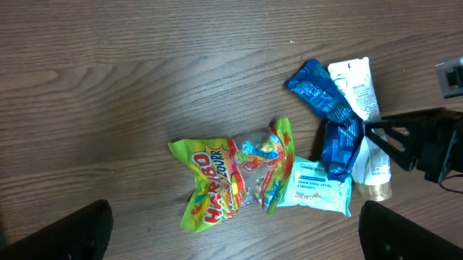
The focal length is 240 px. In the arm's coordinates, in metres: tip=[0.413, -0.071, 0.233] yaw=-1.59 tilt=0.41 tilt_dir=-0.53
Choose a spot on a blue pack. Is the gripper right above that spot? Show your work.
Blue pack: pixel (311, 83)
Spot straight below the gripper: (197, 141)
Offset right in the image ~ 0.156 m
Offset up in the image ~ 0.076 m
Image right, in the arm's axes = (cos(yaw), sin(yaw)) = (cos(-1.59), sin(-1.59)) = (-0.019, -1.000)
Image up, in the arm's axes = (-sin(yaw), cos(yaw)) = (1.000, -0.019)
Move = offset right * image right + offset up * image up = 0.156 * (-0.019, -1.000) + 0.076 * (1.000, -0.019) = (0.073, -0.157) m
New position = tip + move = (0.413, -0.071) + (0.073, -0.157) = (0.486, -0.228) m
Length of the move = sqrt(0.073**2 + (-0.157)**2) = 0.173 m
Lined up (within 0.02 m)? 0.173 >= 0.02, so no
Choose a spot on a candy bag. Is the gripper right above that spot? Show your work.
Candy bag: pixel (317, 192)
Spot straight below the gripper: (197, 141)
Offset right in the image ~ 0.173 m
Offset up in the image ~ -0.079 m
Image right, in the arm's axes = (cos(yaw), sin(yaw)) = (cos(-1.59), sin(-1.59)) = (-0.019, -1.000)
Image up, in the arm's axes = (-sin(yaw), cos(yaw)) = (1.000, -0.019)
Move = offset right * image right + offset up * image up = 0.173 * (-0.019, -1.000) + (-0.079) * (1.000, -0.019) = (-0.082, -0.171) m
New position = tip + move = (0.413, -0.071) + (-0.082, -0.171) = (0.331, -0.242) m
Length of the move = sqrt((-0.082)**2 + (-0.171)**2) = 0.190 m
Lined up (within 0.02 m)? 0.190 >= 0.02, so no
